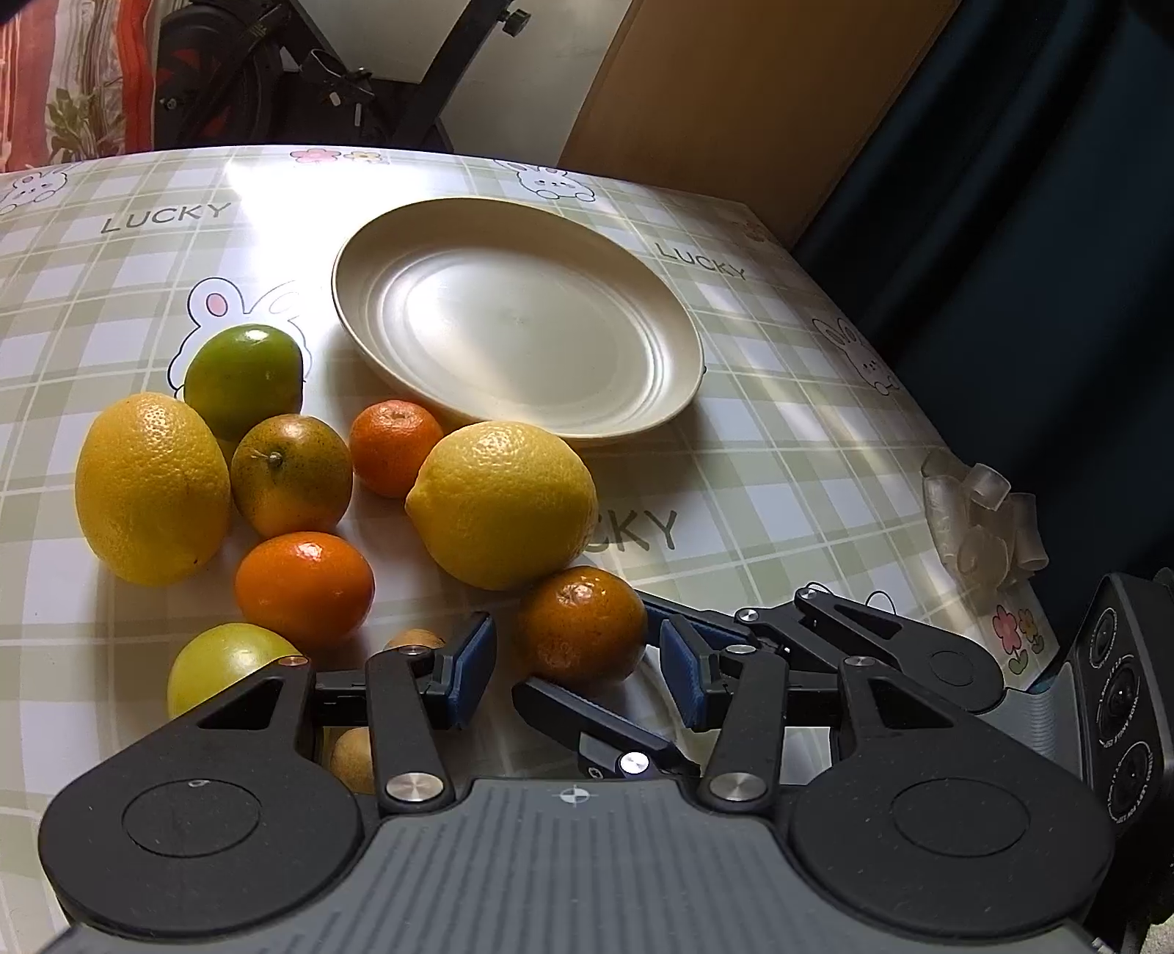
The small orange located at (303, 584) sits 13.7 cm from the camera.
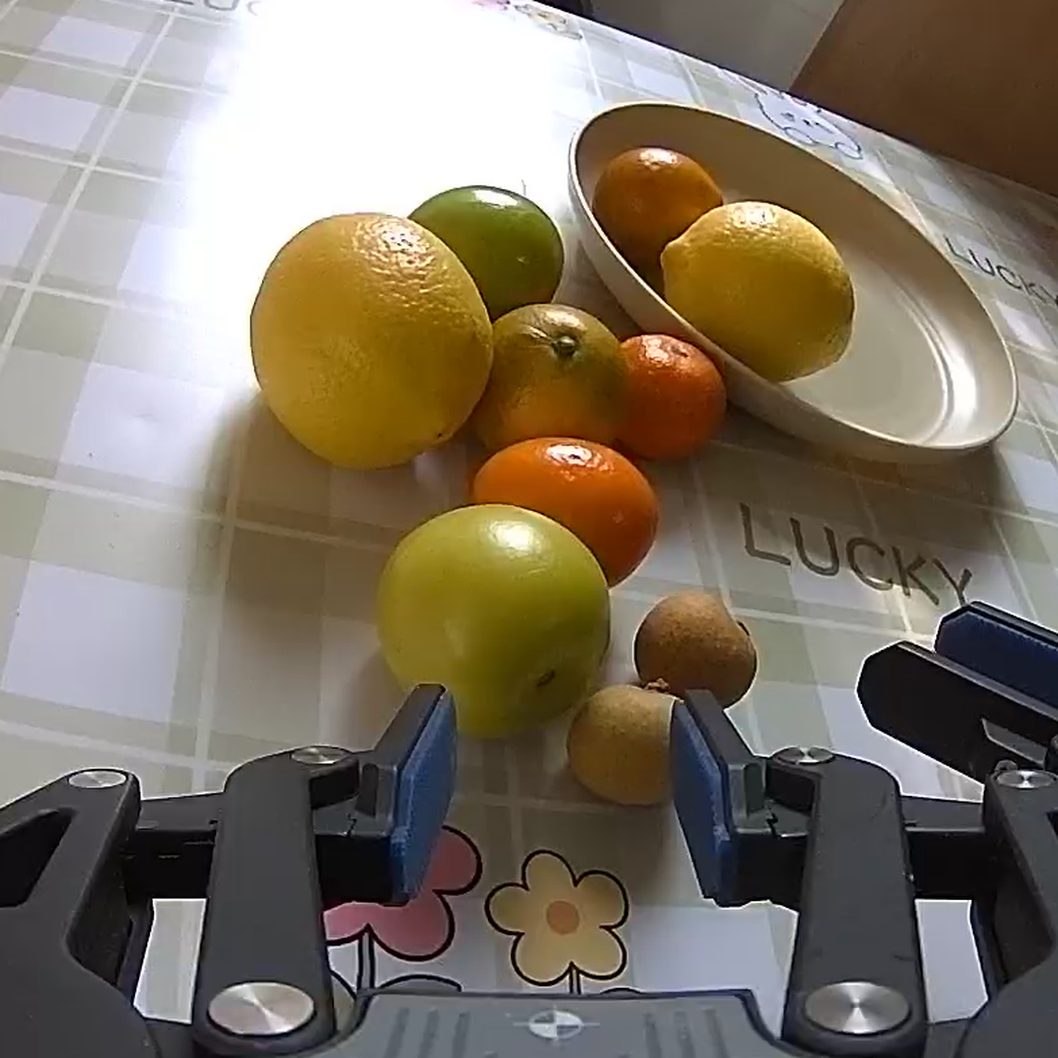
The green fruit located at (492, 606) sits 18.2 cm from the camera.
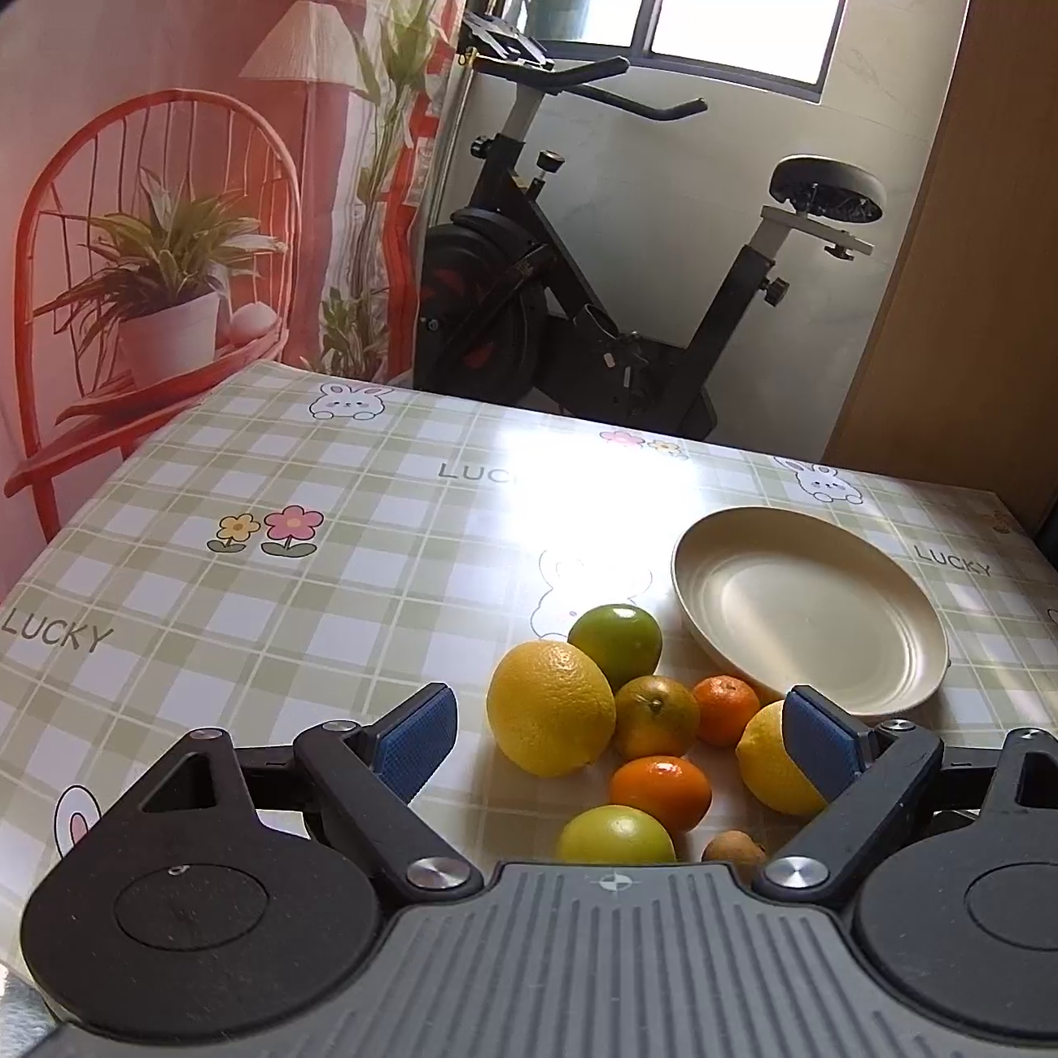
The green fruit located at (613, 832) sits 20.5 cm from the camera.
